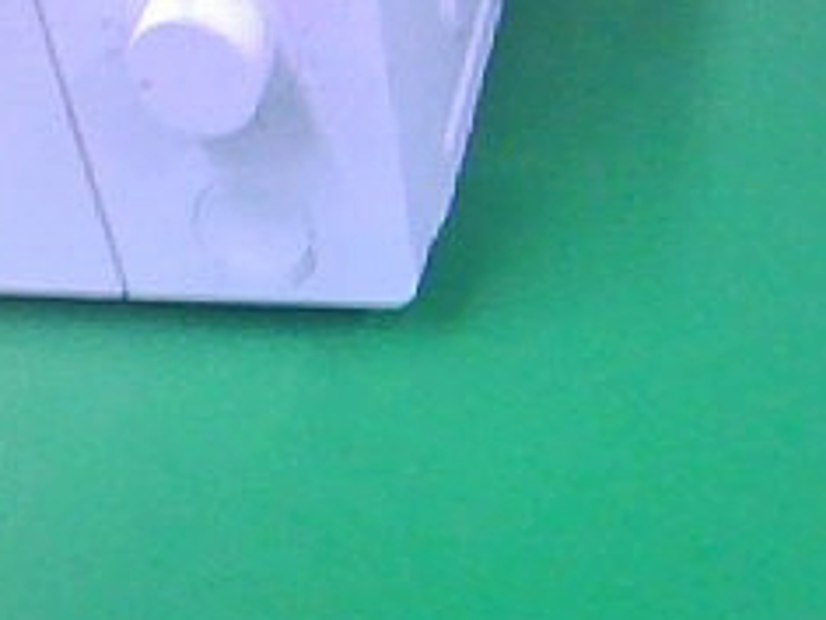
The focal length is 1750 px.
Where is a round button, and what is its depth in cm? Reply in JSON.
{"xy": [197, 54], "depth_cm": 44.2}
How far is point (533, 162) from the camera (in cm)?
57.3
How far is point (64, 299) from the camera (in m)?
0.54
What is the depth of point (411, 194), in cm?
49.8
